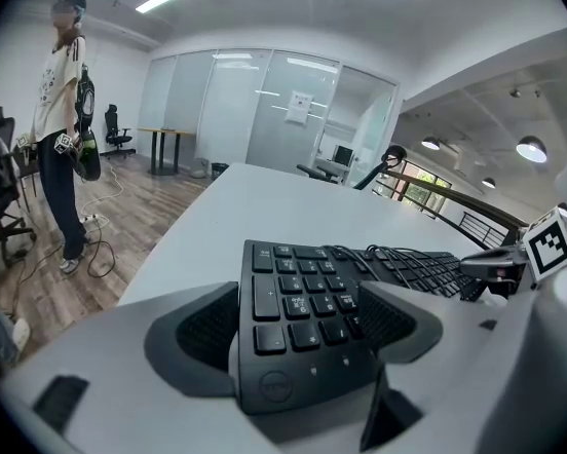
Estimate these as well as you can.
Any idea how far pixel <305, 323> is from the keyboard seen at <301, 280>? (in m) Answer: 0.031
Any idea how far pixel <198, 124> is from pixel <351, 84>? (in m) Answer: 2.758
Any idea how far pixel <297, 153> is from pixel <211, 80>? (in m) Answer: 2.113
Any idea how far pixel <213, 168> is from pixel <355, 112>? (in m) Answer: 2.688
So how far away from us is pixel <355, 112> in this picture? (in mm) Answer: 2085
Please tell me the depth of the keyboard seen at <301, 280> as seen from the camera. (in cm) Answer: 11.5
